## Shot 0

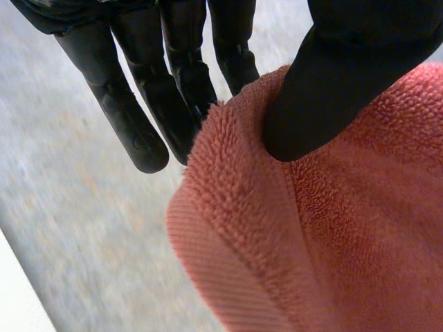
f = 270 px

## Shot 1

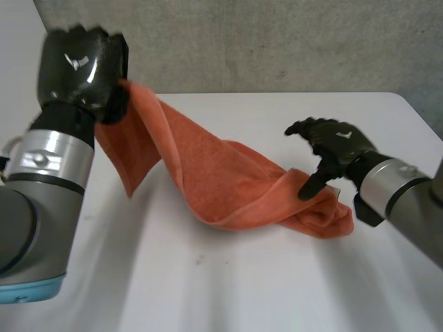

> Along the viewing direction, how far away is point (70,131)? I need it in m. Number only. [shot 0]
0.704
